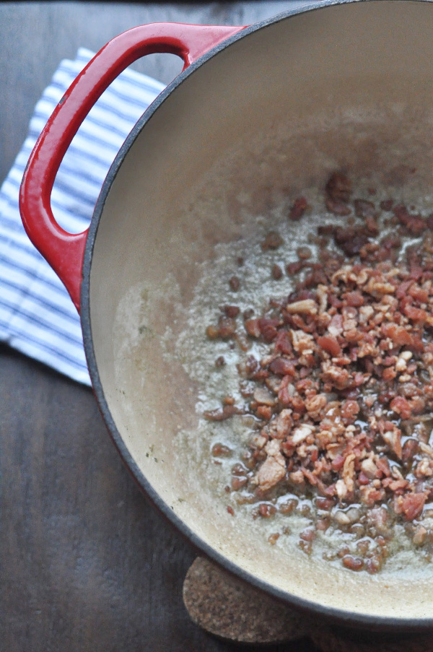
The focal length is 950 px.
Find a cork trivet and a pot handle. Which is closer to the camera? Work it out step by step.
Cork trivet: pixel (238, 607), depth ≈ 46.7 cm
Pot handle: pixel (71, 120), depth ≈ 40.6 cm
Compare the depths: 40.6 < 46.7
Closer: pot handle
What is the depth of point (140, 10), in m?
0.528
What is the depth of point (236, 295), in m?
0.510
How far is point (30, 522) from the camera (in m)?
0.491
